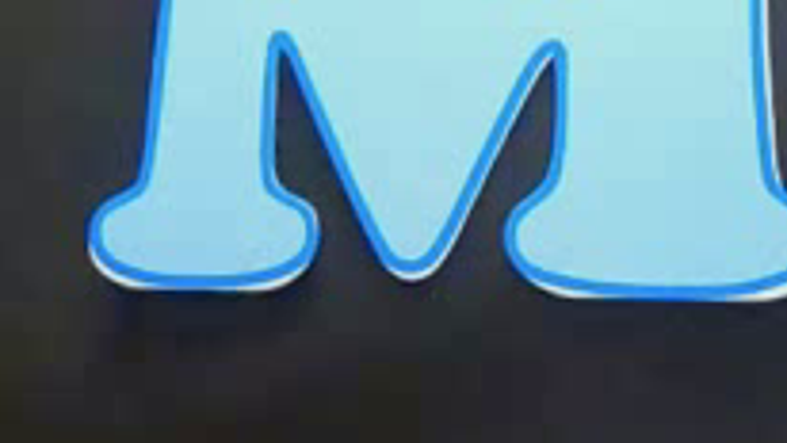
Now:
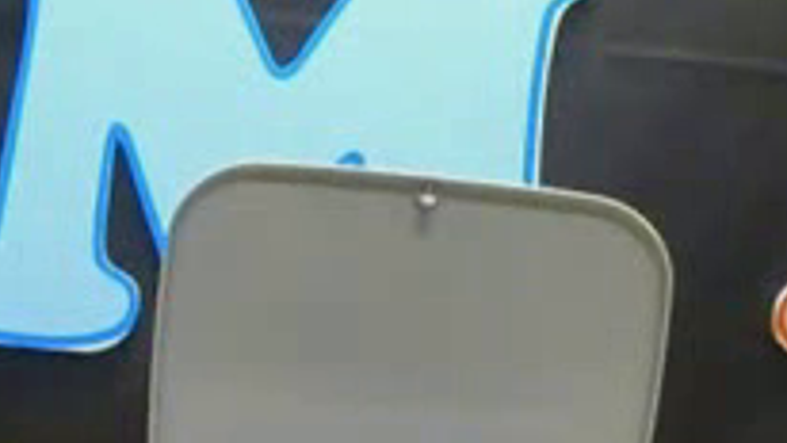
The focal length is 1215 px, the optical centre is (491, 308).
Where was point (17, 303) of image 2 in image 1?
[180, 242]
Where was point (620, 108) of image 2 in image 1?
out of view
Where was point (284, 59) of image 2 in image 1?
out of view
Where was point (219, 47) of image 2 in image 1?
out of view
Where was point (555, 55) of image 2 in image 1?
out of view
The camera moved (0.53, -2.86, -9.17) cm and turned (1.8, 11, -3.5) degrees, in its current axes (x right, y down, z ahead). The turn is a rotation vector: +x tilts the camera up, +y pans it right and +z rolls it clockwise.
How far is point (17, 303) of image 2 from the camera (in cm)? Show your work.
Match in image 1: (180, 242)
Lens distortion: too large to triangulate
Depth by eye ≈ 63.5 cm
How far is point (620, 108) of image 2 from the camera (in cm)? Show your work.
Match in image 1: out of view, so can't triangulate
Depth by eye ≈ 67.8 cm
